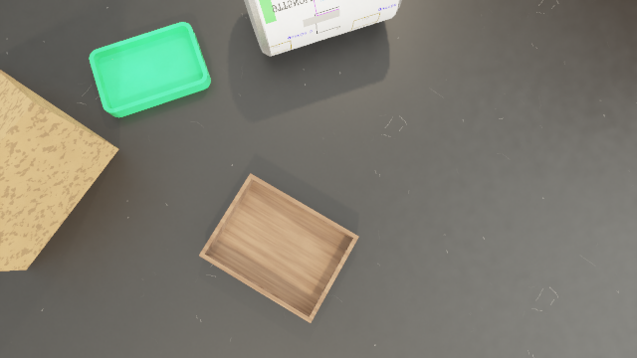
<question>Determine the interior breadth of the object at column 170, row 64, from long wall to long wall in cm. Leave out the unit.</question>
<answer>4.9</answer>
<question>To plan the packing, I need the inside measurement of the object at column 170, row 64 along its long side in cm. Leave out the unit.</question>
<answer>7.8</answer>
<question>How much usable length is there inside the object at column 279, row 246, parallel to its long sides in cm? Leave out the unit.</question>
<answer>8.7</answer>
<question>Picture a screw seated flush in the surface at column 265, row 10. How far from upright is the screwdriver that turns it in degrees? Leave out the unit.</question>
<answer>39</answer>
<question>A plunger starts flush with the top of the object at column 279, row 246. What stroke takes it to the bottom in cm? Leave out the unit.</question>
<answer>1.3</answer>
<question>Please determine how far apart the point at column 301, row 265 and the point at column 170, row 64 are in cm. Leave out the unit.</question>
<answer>19.3</answer>
